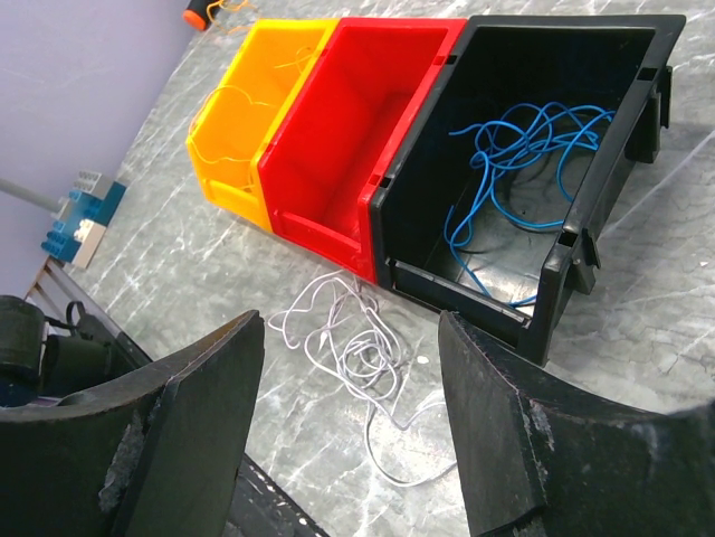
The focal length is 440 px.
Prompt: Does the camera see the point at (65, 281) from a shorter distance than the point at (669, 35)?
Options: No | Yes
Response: No

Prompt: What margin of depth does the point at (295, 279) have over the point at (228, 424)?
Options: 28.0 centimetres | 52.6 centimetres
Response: 28.0 centimetres

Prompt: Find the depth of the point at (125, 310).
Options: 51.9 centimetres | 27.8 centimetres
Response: 51.9 centimetres

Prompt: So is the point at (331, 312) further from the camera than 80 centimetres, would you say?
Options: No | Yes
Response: No

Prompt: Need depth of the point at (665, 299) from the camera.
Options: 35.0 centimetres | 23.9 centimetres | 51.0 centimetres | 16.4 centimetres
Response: 23.9 centimetres

